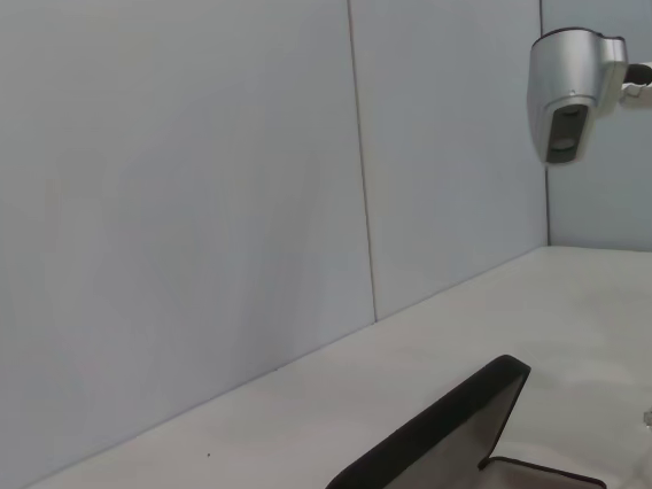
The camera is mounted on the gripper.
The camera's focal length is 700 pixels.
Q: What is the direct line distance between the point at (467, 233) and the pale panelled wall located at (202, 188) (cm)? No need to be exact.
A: ~40 cm.
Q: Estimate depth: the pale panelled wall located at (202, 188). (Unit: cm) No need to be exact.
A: ~55 cm.
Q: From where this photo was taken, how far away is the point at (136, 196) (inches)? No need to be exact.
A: ~20 in.
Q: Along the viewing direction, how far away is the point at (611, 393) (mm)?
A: ~514 mm.
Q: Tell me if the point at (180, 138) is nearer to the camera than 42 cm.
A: No.
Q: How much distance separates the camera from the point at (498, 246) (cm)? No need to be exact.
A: ~90 cm.
